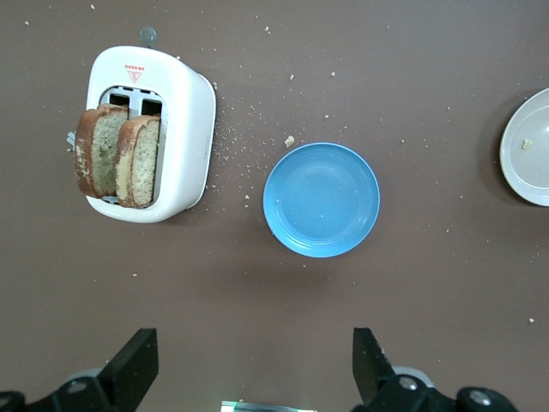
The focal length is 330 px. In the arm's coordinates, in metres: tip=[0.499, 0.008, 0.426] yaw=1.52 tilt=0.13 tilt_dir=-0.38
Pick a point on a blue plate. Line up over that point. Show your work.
Blue plate: pixel (321, 195)
Where the gripper would land: (282, 194)
Error right in the picture ≈ 0.068 m
Error up in the picture ≈ -0.003 m
Picture right, in the arm's axes = (cos(yaw), sin(yaw)) = (cos(1.52), sin(1.52)) = (0.051, 0.999)
Picture up, in the arm's axes = (-sin(yaw), cos(yaw)) = (-0.999, 0.051)
Move = error right × picture right + error up × picture up = 0.068 × (0.051, 0.999) + (-0.003) × (-0.999, 0.051) = (0.006, 0.068) m
New position = tip + move = (0.499, 0.008) + (0.006, 0.068) = (0.505, 0.076) m
Length of the move = √(0.006² + 0.068²) = 0.068 m
Lined up to begin with (within 0.02 m)? 0.068 ≥ 0.02, so no
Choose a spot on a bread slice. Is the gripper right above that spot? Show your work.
Bread slice: pixel (99, 124)
Where the gripper would land: (282, 194)
Error right in the picture ≈ -0.191 m
Error up in the picture ≈ 0.115 m
Picture right, in the arm's axes = (cos(yaw), sin(yaw)) = (cos(1.52), sin(1.52)) = (0.051, 0.999)
Picture up, in the arm's axes = (-sin(yaw), cos(yaw)) = (-0.999, 0.051)
Move = error right × picture right + error up × picture up = -0.191 × (0.051, 0.999) + 0.115 × (-0.999, 0.051) = (-0.125, -0.185) m
New position = tip + move = (0.499, 0.008) + (-0.125, -0.185) = (0.374, -0.177) m
Length of the move = √((-0.125)² + (-0.185)²) = 0.223 m
Lined up (within 0.02 m)? 0.223 ≥ 0.02, so no
